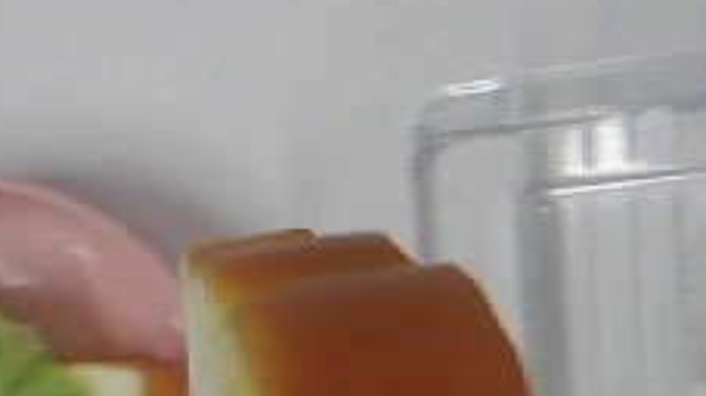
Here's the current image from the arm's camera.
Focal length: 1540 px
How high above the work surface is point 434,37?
0.0 centimeters
